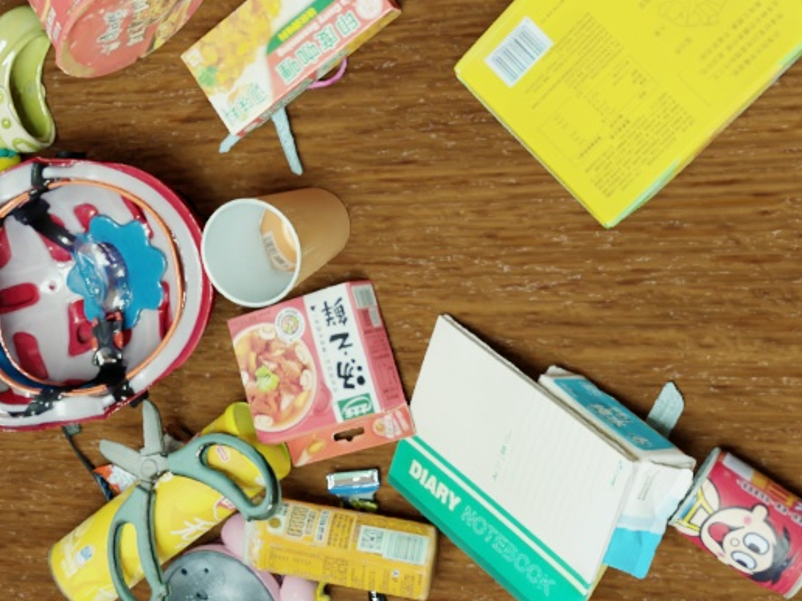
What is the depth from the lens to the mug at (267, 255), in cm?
106.4
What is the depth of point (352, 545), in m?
1.074
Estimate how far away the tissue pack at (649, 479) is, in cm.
100.9
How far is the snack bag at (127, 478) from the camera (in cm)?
120.9
